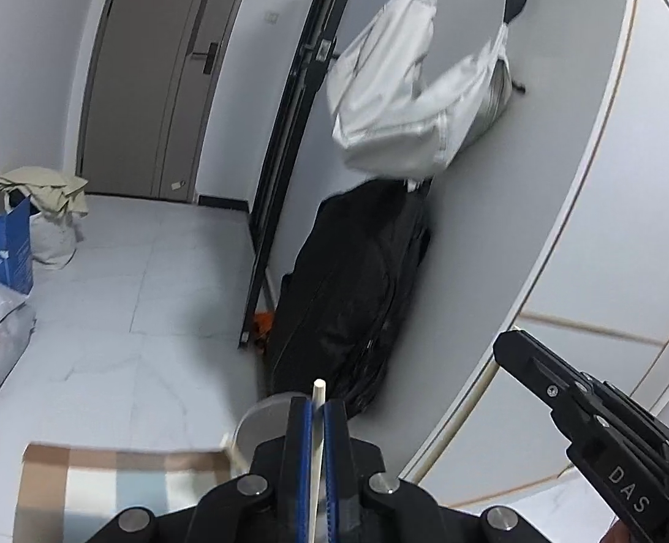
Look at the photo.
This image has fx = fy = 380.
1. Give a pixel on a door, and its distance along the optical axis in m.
(169, 61), 1.94 meters
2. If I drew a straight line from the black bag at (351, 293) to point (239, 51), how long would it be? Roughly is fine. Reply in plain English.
That's roughly 2.16 meters.
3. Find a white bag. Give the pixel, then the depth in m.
(413, 104), 0.41 meters
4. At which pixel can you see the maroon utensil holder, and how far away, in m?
No maroon utensil holder in view, so I can't say.
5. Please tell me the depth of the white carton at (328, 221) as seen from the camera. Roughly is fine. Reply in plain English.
I don't see the white carton anywhere in the frame.
